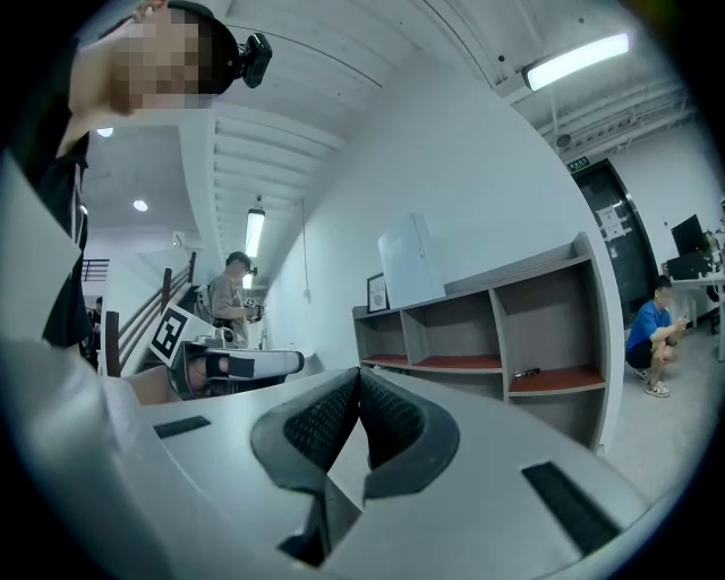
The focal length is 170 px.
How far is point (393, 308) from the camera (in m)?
0.689
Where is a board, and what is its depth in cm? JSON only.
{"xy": [410, 261], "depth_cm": 59.9}
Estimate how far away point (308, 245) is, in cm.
174.6
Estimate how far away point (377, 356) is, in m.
0.822
